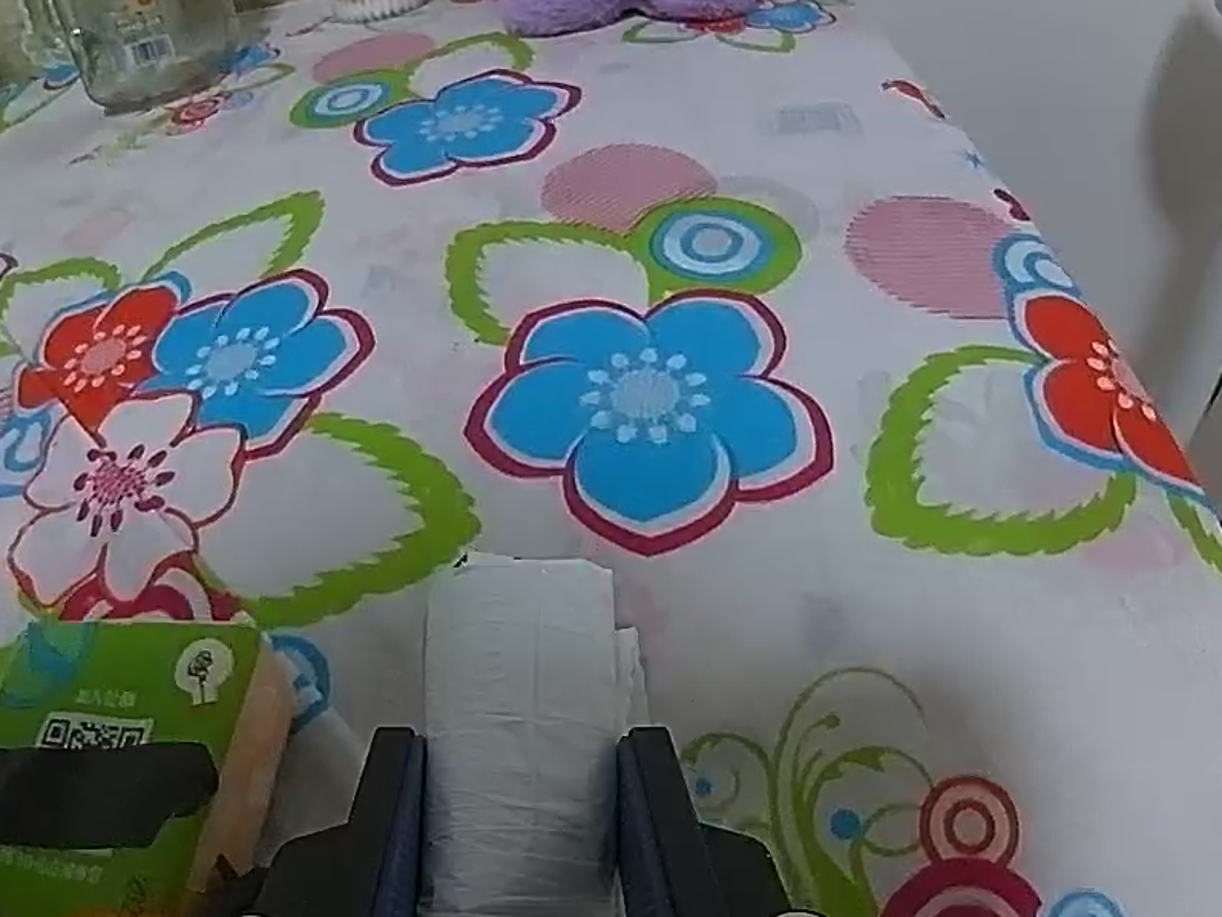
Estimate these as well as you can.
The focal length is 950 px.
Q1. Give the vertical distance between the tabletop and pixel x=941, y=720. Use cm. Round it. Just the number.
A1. 0

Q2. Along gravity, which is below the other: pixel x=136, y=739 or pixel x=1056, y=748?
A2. pixel x=1056, y=748

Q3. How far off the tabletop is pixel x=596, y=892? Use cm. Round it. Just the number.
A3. 3

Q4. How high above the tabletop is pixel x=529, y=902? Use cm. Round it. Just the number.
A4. 3

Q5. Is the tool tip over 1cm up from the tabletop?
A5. yes

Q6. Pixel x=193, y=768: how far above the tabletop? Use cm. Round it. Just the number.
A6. 3

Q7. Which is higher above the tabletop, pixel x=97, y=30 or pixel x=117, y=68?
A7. pixel x=97, y=30

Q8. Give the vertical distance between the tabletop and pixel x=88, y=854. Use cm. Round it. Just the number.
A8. 3

